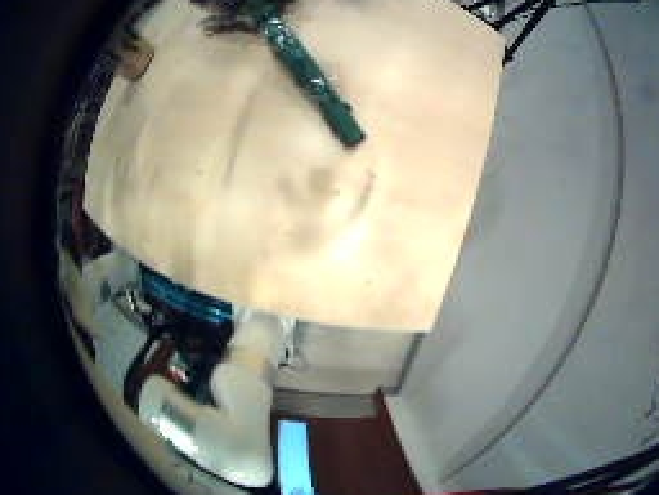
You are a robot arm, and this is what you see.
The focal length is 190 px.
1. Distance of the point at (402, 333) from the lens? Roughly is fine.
Approx. 51 in
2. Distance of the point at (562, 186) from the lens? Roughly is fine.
Approx. 12 in
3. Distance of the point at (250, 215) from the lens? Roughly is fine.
Approx. 13 in
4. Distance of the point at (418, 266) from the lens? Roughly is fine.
Approx. 13 in
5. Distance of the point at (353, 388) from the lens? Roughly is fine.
Approx. 58 in
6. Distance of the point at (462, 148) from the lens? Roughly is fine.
Approx. 10 in
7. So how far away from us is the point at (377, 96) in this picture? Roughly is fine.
Approx. 10 in
